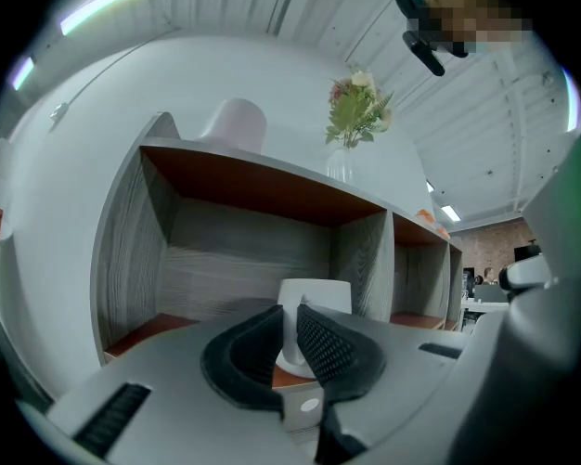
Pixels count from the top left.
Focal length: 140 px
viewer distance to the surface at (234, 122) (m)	0.128
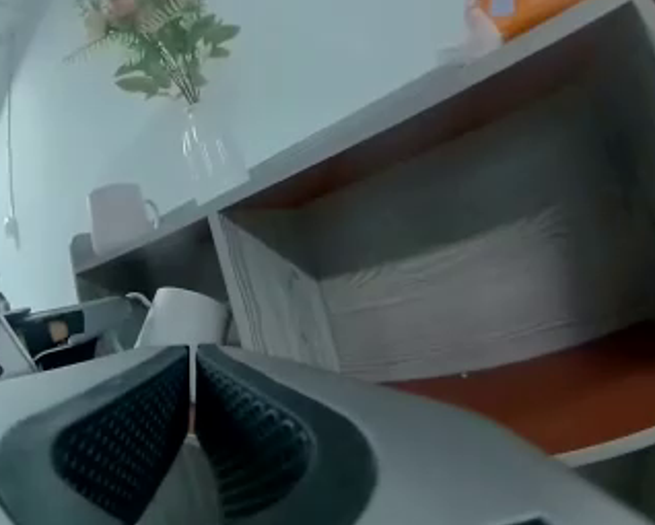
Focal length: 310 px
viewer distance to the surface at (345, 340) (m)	0.357
